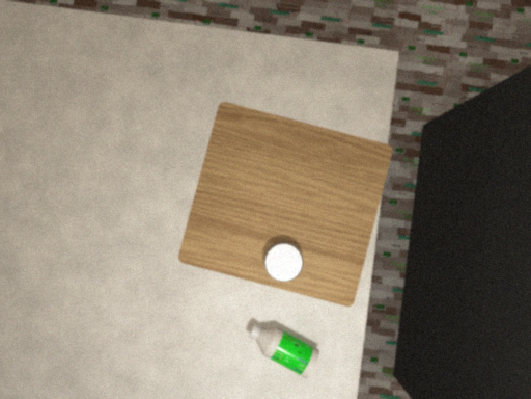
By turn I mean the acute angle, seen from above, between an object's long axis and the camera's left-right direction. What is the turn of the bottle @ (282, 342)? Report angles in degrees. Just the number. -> 29
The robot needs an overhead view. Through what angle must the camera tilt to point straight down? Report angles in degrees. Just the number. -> 2
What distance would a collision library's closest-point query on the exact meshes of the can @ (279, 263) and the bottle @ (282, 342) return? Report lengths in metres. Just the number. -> 0.098
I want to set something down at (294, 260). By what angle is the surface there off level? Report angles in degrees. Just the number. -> 0
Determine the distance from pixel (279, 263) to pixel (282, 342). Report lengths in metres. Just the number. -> 0.164
